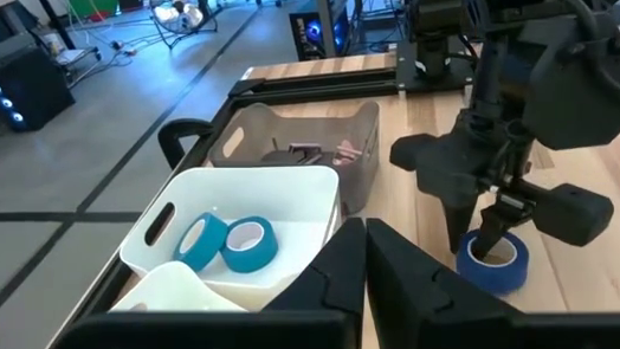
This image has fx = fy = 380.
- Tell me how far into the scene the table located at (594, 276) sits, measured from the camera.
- The camera is 329 mm from the table located at (594, 276).
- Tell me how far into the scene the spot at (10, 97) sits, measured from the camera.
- The camera is 2866 mm from the spot at (10, 97).
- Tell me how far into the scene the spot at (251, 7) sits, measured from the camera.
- The camera is 4570 mm from the spot at (251, 7).
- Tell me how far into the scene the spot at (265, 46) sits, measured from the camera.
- The camera is 3431 mm from the spot at (265, 46).
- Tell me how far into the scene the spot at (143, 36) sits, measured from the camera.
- The camera is 4260 mm from the spot at (143, 36).
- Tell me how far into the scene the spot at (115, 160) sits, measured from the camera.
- The camera is 2439 mm from the spot at (115, 160).
